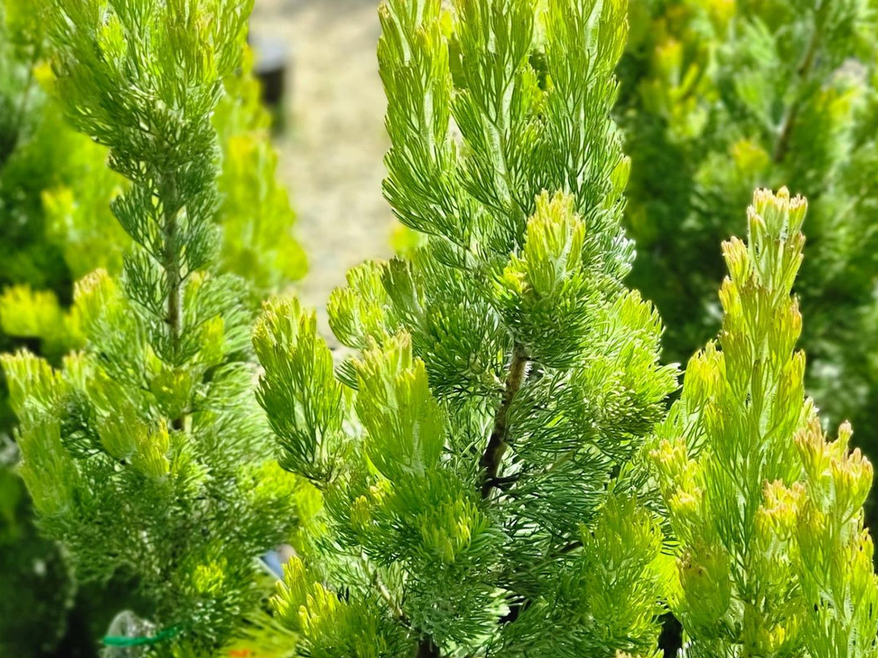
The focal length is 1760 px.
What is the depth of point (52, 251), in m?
1.05
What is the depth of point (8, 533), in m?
1.05
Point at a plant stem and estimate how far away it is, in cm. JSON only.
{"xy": [502, 422], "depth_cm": 90.0}
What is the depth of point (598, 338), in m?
0.89
